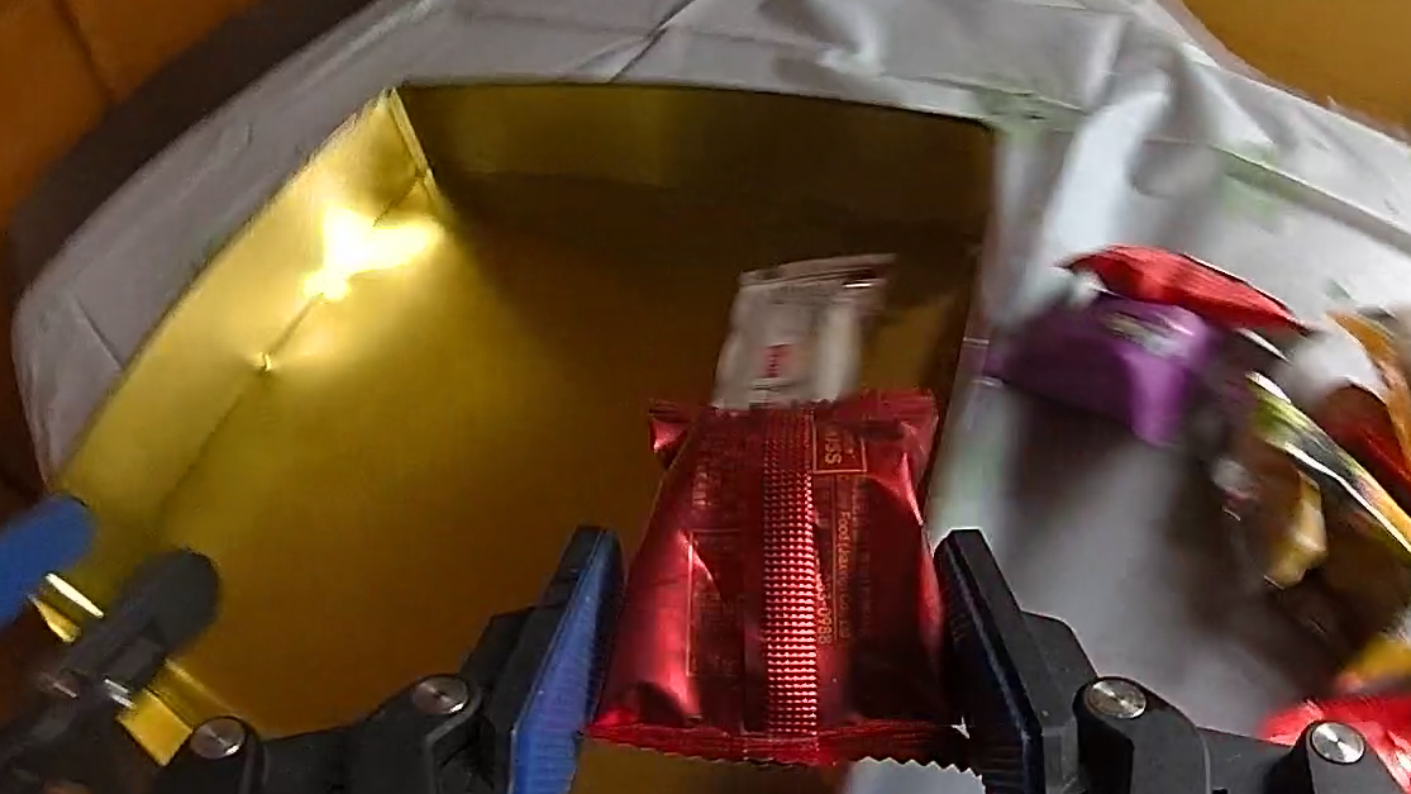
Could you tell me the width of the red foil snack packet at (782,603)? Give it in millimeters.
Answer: Close to 43 millimeters.
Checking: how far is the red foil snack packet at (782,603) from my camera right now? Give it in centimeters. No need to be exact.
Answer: Approximately 10 centimeters.
